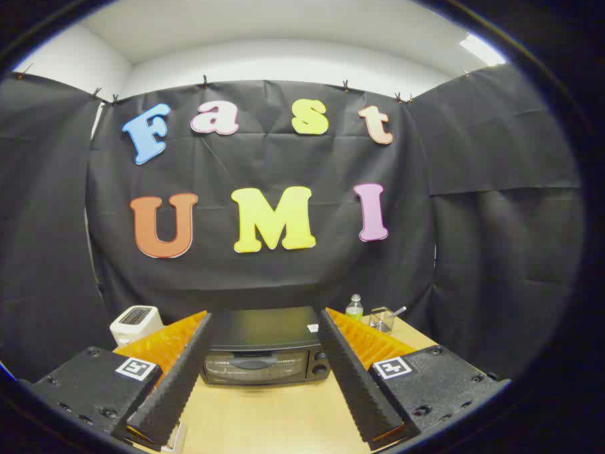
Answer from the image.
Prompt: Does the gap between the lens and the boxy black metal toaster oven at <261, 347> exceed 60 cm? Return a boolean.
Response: False

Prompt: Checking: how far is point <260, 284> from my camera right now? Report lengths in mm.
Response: ~848 mm

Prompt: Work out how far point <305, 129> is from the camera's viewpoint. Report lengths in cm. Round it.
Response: ~94 cm

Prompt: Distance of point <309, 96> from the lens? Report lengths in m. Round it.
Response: ~0.96 m

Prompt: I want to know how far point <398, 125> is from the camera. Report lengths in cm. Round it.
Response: ~108 cm

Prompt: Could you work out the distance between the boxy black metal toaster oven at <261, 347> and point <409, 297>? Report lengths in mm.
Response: ~943 mm

